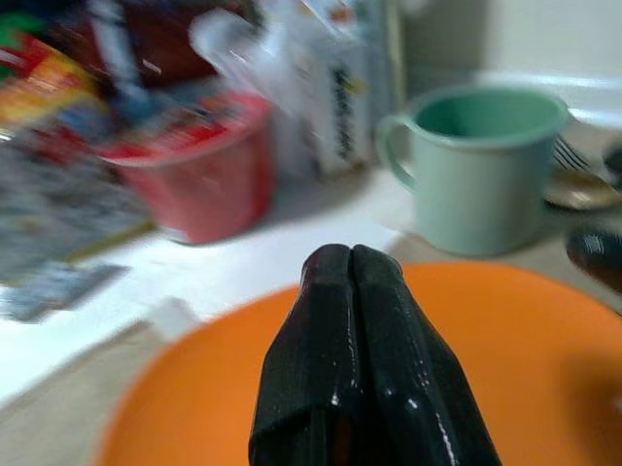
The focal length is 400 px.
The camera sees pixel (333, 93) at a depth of 30.4 centimetres.
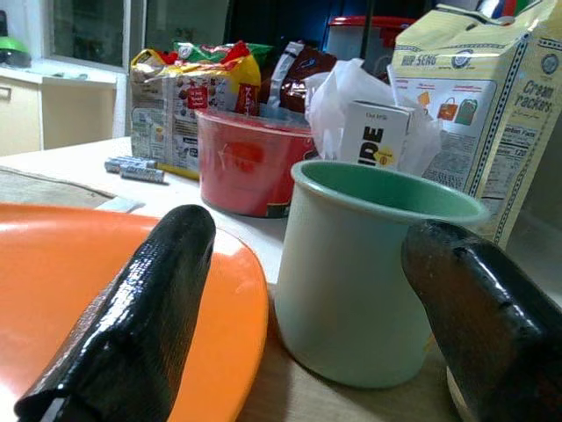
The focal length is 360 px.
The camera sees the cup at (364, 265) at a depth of 12.9 centimetres.
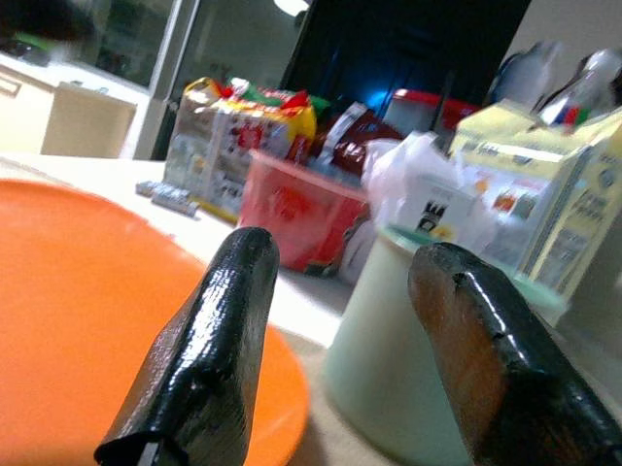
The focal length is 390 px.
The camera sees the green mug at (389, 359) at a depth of 15.4 centimetres.
